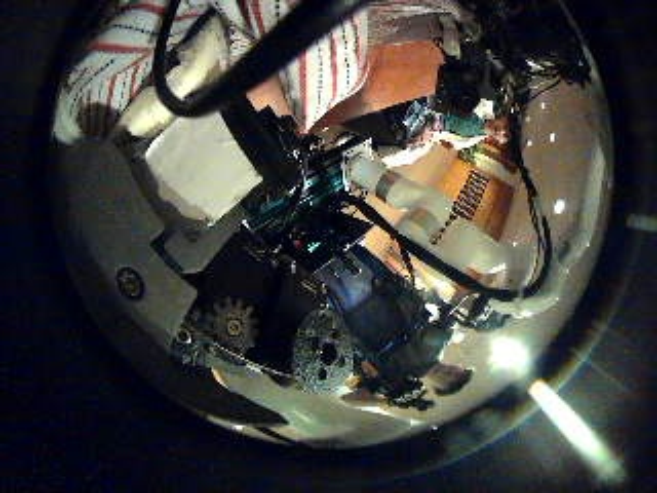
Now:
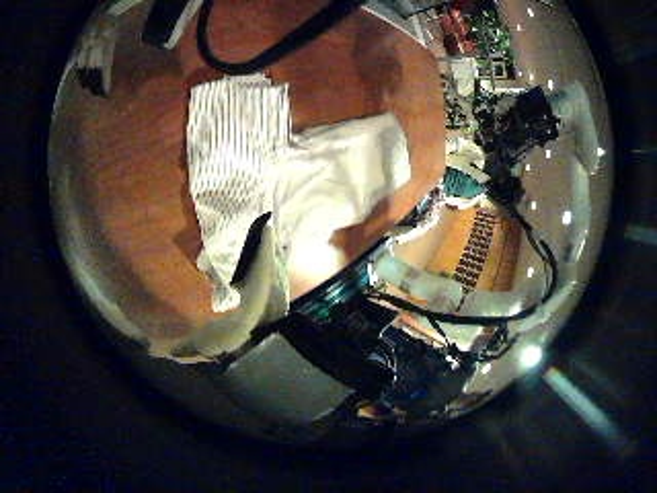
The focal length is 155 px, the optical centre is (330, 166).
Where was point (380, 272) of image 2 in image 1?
[354, 173]
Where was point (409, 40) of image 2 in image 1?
out of view
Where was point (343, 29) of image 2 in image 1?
out of view
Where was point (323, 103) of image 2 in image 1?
out of view
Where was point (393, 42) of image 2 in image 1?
out of view
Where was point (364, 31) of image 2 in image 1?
out of view
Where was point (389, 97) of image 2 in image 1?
out of view
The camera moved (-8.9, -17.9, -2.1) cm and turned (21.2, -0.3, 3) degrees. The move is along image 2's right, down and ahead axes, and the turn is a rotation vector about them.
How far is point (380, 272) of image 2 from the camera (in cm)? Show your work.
In image 1: (354, 173)
Lens distortion: too large to triangulate
Estimated depth ≈ 47.0 cm
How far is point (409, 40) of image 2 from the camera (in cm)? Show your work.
In image 1: out of view, so can't triangulate
Estimated depth ≈ 40.9 cm
